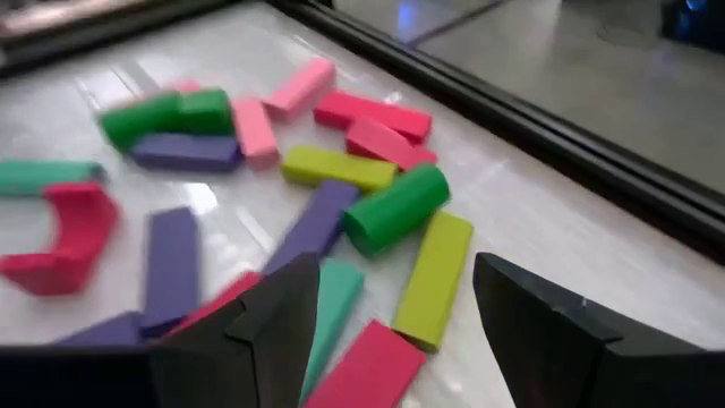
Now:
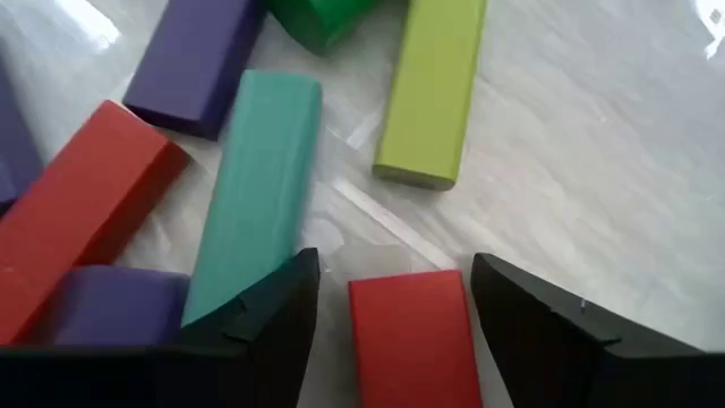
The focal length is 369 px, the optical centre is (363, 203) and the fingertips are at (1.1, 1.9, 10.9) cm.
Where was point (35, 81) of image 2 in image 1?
[209, 254]
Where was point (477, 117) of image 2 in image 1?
[460, 309]
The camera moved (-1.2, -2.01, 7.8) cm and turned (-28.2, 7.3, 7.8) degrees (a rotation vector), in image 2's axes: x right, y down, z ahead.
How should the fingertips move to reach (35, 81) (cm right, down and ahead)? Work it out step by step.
Same point in image 1: (209, 254)
Lens distortion: small
With the camera's turn undone = (209, 254) rotated by (28.2, -7.3, -7.8) degrees = (138, 91)
Disparity in x = 138 − 35 = 103 px
Pixels from centre = 138 − 363 = -225 px
Depth = (focal length × move right − pixels from centre × move ahead) ÷ disparity = (369 × (-1.2) − (-225) × 7.8) ÷ 103 = (-442.8 − (-1755)) ÷ 103 = 1312.2 ÷ 103 = 12.7 cm
Right of the camera = (x − centre x) × depth ÷ focal length = (35 − 363) × 12.7 ÷ 369 = -11.3 cm
Down from the camera = (y − centre y) × depth ÷ focal length = (81 − 203) × 12.7 ÷ 369 = -4.2 cm
From the fingertips = (right, down, depth) − fingertips = (-11.3, -4.2, 12.7) − (1.1, 1.9, 10.9) = (-12.4, -6.1, 1.8) cm
If I closed now, would that point be between the fingertips? no
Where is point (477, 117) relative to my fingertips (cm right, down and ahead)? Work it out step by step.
Same point in image 1: (460, 309)
Lens distortion: small
With the camera's turn undone = (460, 309) rotated by (28.2, -7.3, -7.8) degrees = (410, 113)
Disparity in x = 410 − 477 = -67 px
Pixels from centre = 410 − 363 = 47 px
Depth = (focal length × move right − pixels from centre × move ahead) ÷ disparity = (369 × (-1.2) − 47 × 7.8) ÷ (-67) = (-442.8 − 366.6) ÷ (-67) = -809.4 ÷ (-67) = 12.1 cm
Right of the camera = (x − centre x) × depth ÷ focal length = (477 − 363) × 12.1 ÷ 369 = 3.7 cm
Down from the camera = (y − centre y) × depth ÷ focal length = (117 − 203) × 12.1 ÷ 369 = -2.8 cm
From the fingertips = (right, down, depth) − fingertips = (3.7, -2.8, 12.1) − (1.1, 1.9, 10.9) = (2.6, -4.7, 1.2) cm
If I closed now, would that point be between the fingertips? no
